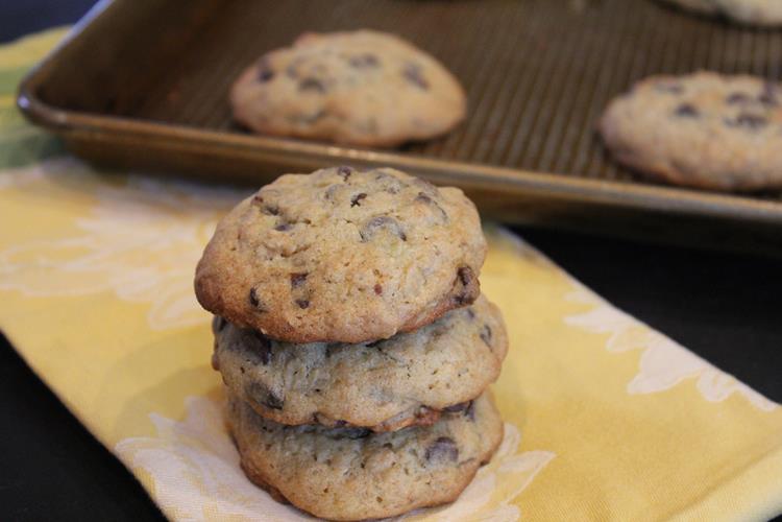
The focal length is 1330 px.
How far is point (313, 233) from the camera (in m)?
0.335
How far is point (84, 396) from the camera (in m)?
0.379
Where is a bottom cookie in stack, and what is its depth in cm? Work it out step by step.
Position in the image: (365, 412)
Edge pixels: (229, 425), (490, 402)
Apparent size = sqrt((490 - 229)^2 + (425 - 402)^2) = 262 px
Real size: about 6.7 cm
Depth = focal length * real size / apparent size = 1330 * 6.7 / 262 = 34.0 cm
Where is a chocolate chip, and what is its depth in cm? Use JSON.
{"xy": [381, 226], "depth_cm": 33.4}
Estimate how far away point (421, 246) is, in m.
0.330
